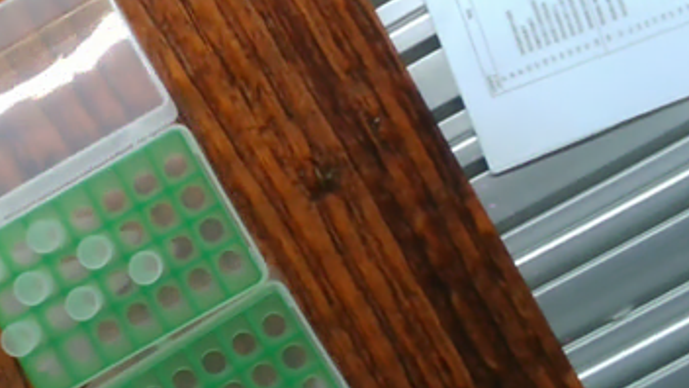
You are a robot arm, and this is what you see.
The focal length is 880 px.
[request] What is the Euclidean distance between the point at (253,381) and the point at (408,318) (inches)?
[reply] 6.5 in
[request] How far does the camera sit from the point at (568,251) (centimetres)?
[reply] 56.5 cm
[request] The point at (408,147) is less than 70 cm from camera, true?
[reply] Yes
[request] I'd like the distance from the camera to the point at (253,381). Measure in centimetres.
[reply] 41.0 cm
